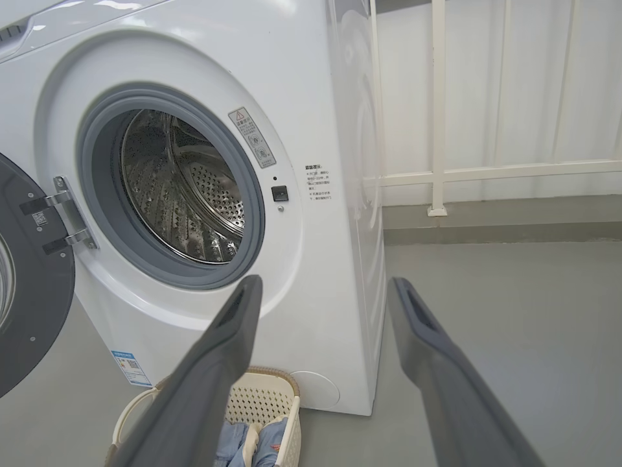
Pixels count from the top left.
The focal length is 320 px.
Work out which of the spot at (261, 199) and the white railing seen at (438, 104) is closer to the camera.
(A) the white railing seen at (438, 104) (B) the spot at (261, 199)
(B)

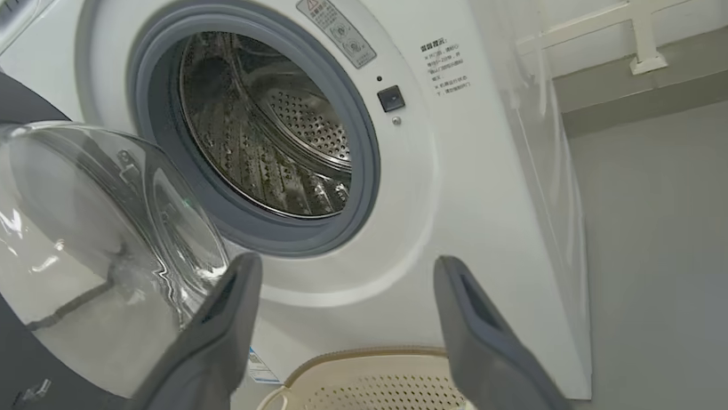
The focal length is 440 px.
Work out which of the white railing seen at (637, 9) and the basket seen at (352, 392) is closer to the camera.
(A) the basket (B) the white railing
(A)

